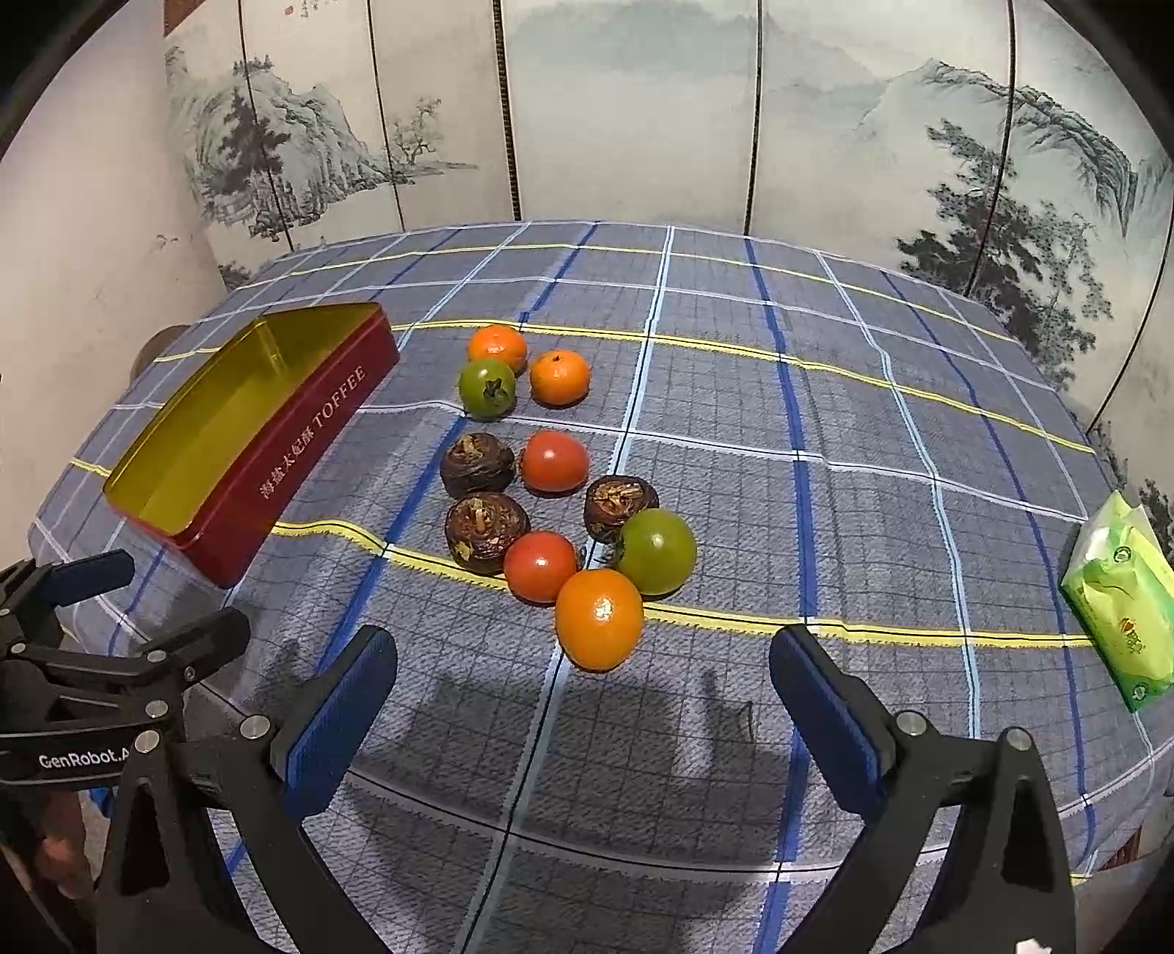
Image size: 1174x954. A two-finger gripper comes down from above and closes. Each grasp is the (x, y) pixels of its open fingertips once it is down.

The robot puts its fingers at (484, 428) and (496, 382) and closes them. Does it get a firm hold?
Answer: Yes

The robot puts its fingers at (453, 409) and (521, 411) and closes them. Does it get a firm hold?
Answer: Yes

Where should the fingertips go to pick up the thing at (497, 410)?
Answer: [[458, 404], [524, 401]]

